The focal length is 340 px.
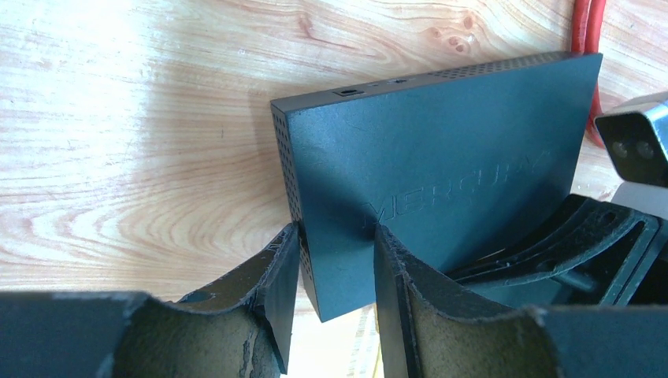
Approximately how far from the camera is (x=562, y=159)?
0.183 m

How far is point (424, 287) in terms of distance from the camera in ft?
0.269

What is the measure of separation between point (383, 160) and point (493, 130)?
5.7cm

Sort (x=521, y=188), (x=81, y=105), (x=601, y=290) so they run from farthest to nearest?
(x=521, y=188)
(x=601, y=290)
(x=81, y=105)

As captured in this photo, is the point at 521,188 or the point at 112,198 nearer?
the point at 112,198

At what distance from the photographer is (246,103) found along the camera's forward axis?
132 mm

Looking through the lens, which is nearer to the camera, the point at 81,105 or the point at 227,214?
the point at 81,105

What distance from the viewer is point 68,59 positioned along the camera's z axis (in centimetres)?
10.6

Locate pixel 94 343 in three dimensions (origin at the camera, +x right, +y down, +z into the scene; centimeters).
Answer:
(-2.3, 1.4, 3.2)

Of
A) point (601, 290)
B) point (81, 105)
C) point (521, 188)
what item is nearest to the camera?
point (81, 105)

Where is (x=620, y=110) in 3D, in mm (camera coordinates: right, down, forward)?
(140, -41, 168)

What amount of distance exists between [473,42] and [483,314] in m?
0.141

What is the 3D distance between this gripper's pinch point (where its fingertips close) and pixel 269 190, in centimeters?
3.5

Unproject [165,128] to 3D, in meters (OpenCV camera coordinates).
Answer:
(-0.064, -0.023, 0.124)

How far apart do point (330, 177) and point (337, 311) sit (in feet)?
0.227

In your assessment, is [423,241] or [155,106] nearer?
[155,106]

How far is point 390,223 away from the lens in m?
0.151

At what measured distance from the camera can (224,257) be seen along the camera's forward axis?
15.3 cm

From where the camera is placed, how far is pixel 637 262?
0.462 ft

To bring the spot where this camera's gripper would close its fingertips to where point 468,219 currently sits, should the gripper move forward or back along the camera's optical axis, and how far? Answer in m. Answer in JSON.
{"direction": "forward", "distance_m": 0.021}

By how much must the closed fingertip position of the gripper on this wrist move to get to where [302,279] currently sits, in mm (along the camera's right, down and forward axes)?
(-18, 27, 25)

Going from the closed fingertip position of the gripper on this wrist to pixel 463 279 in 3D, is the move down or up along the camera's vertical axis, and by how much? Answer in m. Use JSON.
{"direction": "down", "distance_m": 0.027}

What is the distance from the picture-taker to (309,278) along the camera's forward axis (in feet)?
0.509

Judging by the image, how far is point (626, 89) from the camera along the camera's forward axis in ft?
0.726

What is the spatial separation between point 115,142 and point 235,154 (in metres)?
0.041

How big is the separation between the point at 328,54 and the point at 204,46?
4.7 cm

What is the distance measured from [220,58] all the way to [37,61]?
0.054 m
